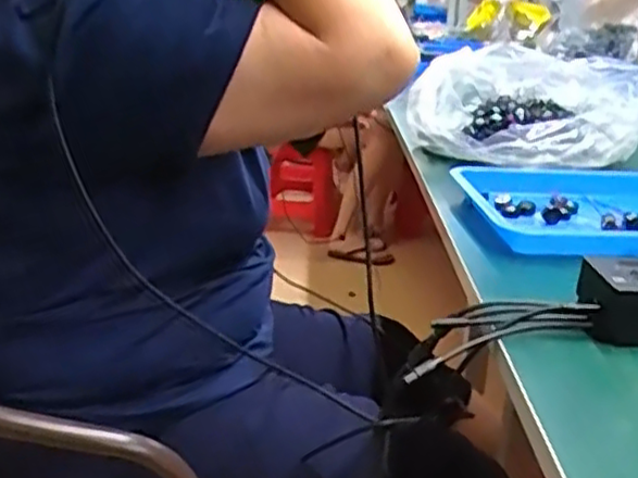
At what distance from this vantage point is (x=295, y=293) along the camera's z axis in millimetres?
1563

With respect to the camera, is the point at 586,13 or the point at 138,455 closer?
the point at 138,455

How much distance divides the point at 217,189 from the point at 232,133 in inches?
4.49

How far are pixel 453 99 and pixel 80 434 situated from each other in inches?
30.19

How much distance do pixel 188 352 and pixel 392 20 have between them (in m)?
0.404

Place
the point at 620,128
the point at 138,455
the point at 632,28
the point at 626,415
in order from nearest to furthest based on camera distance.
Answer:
the point at 626,415 < the point at 138,455 < the point at 620,128 < the point at 632,28

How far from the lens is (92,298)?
75.5 cm

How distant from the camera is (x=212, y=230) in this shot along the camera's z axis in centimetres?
83.8

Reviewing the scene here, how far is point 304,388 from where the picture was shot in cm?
87.1

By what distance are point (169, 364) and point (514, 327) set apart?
373 mm

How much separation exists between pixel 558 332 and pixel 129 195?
41.5 centimetres

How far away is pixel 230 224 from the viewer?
0.835m

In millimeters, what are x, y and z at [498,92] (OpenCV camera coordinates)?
(295, -240, 1221)

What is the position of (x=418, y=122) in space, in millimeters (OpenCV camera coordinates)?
(163, -190, 1213)

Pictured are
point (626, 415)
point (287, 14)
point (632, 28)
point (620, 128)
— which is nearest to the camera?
point (626, 415)

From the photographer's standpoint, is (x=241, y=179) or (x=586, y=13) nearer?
(x=241, y=179)

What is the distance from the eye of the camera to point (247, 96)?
61.2cm

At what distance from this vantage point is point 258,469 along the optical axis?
798 millimetres

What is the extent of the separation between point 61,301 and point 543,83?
817 millimetres

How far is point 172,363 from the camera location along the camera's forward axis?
78.6 centimetres

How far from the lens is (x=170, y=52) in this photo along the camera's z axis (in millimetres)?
557

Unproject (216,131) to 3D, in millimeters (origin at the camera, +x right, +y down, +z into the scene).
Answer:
(-88, -92, 651)

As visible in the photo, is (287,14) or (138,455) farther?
(138,455)
